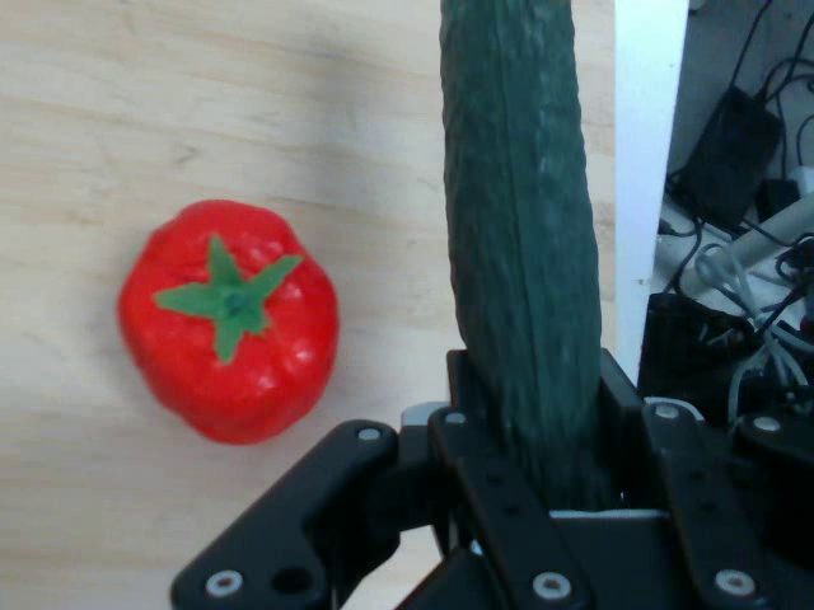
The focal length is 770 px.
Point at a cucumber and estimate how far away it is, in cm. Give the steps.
Position in the image: (522, 229)
Edges: (451, 262), (596, 246)
Span in the image = √((596 − 451)² + (262 − 246)²) = 146 px
Real span ≈ 3.4 cm
Distance from the camera = focal length × real span ÷ span in the image = 770 × 3.4 ÷ 146 = 17.9 cm
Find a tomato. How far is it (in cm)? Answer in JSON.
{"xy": [230, 319], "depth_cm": 23.9}
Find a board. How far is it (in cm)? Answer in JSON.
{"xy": [103, 127], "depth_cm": 30.4}
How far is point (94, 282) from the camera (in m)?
0.285
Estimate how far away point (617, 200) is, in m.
0.362
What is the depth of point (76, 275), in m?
0.284
